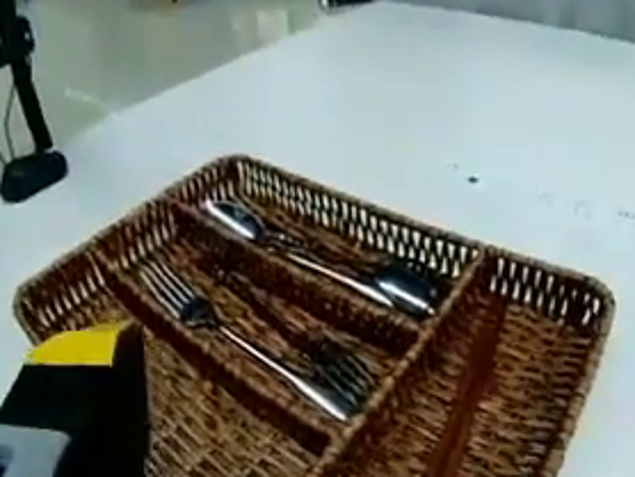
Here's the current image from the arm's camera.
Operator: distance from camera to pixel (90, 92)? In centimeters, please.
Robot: 298.6
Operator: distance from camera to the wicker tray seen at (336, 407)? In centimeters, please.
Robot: 29.1
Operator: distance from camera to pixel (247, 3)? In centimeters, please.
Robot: 438.3
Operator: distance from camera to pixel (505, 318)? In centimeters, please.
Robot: 32.3
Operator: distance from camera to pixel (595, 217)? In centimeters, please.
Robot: 39.3
